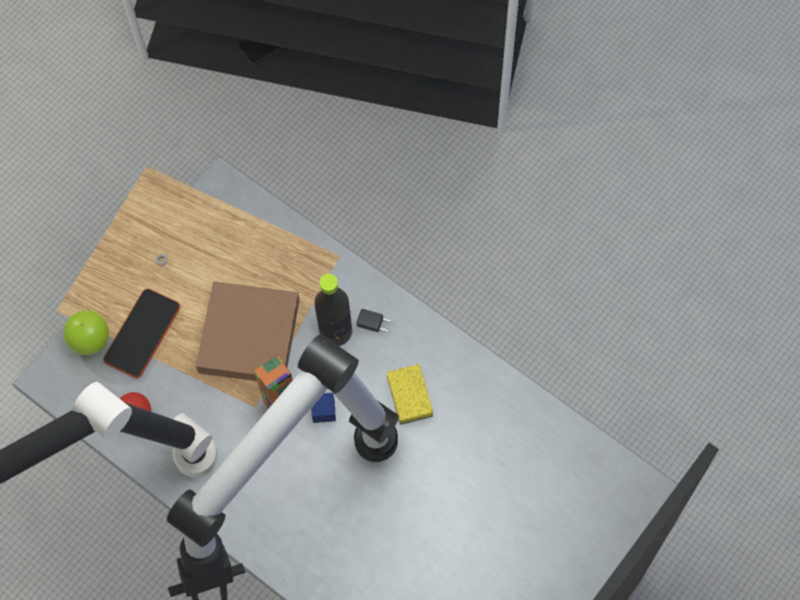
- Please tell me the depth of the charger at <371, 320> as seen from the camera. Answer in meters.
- around 2.90 m
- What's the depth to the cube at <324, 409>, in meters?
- around 2.81 m
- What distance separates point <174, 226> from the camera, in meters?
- around 2.99 m
